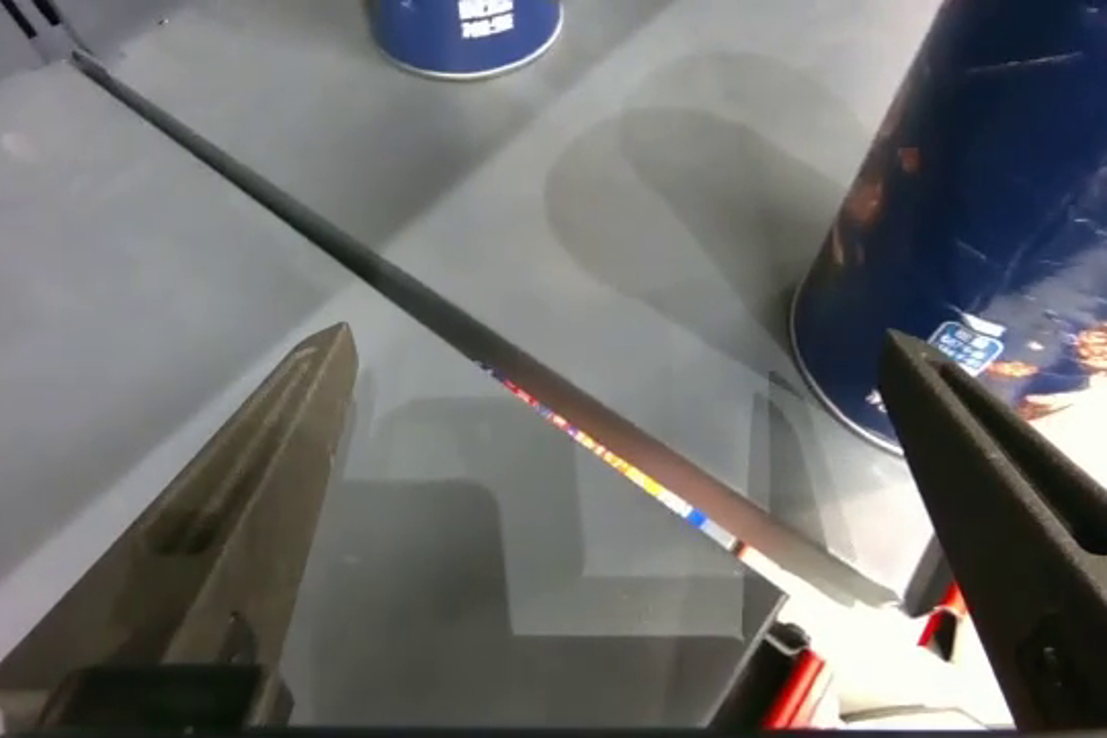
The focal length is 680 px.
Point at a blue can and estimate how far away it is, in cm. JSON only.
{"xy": [458, 39], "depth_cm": 21.2}
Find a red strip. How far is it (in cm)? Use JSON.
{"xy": [800, 698], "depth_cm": 13.6}
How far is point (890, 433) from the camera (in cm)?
15.4
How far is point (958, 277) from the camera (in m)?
0.114
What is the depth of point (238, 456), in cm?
9.2
